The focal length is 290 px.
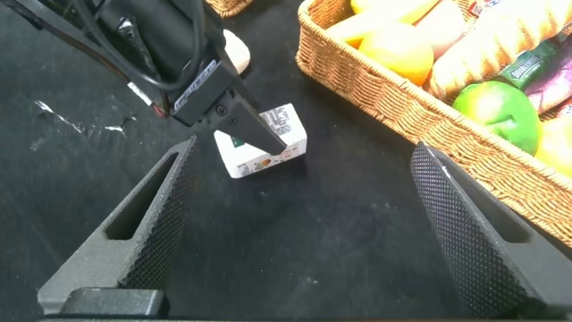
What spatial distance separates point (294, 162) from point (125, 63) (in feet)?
0.586

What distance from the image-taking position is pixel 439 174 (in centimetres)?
10.5

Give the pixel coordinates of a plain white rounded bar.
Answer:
[234, 49]

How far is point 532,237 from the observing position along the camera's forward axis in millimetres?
79

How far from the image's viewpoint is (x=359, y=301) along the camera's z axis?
25.3 cm

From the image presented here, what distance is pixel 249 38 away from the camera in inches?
14.54

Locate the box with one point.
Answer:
[254, 162]

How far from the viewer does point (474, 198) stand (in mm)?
96

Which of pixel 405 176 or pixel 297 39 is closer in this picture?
pixel 405 176

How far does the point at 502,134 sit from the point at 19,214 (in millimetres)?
454

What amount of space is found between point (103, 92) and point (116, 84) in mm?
17

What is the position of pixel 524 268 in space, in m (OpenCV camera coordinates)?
(0.059, 0.026, 0.071)

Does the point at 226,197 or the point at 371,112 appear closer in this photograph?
the point at 226,197

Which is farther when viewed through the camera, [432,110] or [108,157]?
[108,157]

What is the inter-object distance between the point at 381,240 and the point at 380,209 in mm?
30

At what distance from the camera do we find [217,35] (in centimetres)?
18.8

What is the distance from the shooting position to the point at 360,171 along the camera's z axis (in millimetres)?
301

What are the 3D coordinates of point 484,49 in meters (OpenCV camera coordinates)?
(0.185, -0.105, 0.264)

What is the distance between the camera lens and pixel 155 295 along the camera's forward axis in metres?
0.064
